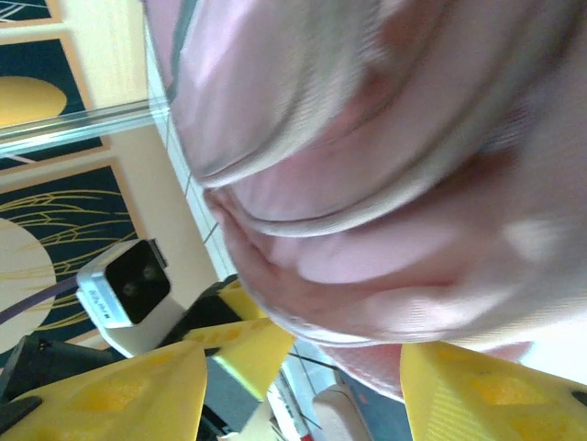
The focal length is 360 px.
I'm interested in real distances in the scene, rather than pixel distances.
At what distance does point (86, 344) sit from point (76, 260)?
163mm

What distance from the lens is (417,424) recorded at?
8.2 cm

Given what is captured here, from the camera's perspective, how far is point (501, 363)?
0.073 m

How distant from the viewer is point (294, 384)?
48.3cm

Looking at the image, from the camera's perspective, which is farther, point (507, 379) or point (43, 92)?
point (43, 92)

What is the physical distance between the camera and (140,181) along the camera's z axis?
0.767 meters

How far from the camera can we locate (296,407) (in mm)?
509

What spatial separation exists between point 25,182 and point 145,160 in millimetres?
226

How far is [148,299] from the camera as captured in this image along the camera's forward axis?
22.7 centimetres

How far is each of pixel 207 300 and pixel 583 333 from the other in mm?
201

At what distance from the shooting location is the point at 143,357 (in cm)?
8.1

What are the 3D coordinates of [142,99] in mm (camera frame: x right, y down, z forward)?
(-316, -261, 756)

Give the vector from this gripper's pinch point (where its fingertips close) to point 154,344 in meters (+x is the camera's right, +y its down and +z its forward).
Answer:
(-0.090, 0.042, 0.136)

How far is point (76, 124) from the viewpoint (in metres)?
0.727

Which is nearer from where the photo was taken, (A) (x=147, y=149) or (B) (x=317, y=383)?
(B) (x=317, y=383)

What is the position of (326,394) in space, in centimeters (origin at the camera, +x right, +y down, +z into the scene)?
(3.0, 15.1, 32.0)

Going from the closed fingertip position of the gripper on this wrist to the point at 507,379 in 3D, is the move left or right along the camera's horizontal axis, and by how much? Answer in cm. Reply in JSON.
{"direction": "right", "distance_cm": 3.9}

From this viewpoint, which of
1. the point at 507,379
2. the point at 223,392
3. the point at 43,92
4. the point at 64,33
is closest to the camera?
the point at 507,379

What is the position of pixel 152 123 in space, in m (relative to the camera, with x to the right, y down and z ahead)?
(-0.309, -0.221, 0.792)

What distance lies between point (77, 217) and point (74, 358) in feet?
1.830

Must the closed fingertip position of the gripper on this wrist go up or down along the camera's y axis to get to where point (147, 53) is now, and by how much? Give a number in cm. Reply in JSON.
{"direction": "up", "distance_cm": 31.4}

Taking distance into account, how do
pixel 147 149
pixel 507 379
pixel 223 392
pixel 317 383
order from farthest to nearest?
pixel 147 149
pixel 317 383
pixel 223 392
pixel 507 379

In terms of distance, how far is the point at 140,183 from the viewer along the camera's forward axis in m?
0.766

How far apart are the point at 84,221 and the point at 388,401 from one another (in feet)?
2.275

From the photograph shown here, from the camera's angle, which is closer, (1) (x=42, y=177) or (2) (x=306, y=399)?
(2) (x=306, y=399)

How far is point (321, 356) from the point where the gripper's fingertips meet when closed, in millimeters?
280
